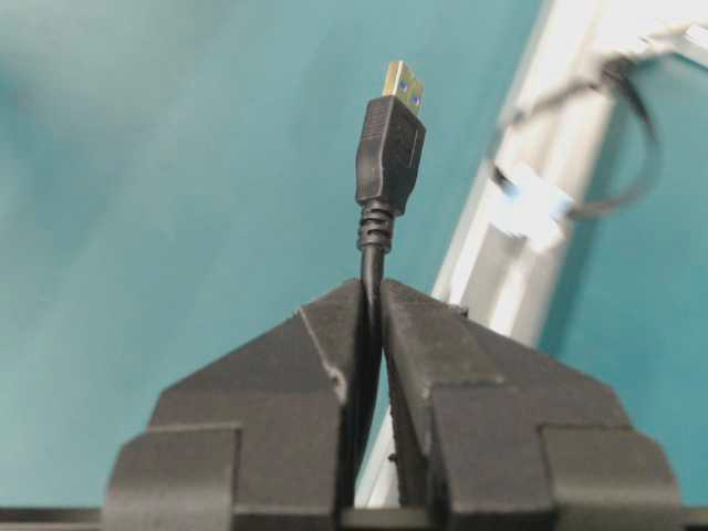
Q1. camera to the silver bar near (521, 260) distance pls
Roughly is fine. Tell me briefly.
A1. Depth: 230 mm.

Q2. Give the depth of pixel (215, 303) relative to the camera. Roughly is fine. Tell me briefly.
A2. Around 231 mm.

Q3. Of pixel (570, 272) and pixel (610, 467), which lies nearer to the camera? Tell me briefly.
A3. Looks like pixel (610, 467).

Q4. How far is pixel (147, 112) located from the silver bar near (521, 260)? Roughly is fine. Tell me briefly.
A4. About 137 mm apart.

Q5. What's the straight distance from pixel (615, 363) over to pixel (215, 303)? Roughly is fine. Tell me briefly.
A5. Somewhere around 139 mm.

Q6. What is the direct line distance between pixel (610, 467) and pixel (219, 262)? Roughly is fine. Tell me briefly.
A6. Estimated: 183 mm.

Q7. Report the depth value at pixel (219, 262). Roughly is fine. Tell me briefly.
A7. Looks like 237 mm.

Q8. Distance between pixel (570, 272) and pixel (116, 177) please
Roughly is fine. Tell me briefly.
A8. About 162 mm.

